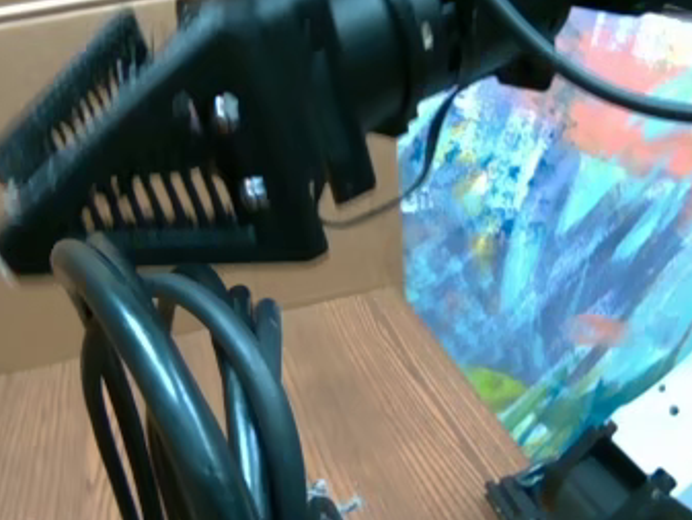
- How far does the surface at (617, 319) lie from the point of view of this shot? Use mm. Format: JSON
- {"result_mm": 1156}
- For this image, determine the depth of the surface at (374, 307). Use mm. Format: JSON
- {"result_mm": 931}
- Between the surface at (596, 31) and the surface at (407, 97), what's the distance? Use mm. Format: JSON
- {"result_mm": 808}
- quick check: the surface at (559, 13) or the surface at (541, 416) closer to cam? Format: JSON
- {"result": "surface at (559, 13)"}
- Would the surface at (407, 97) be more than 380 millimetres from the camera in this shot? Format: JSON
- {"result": false}
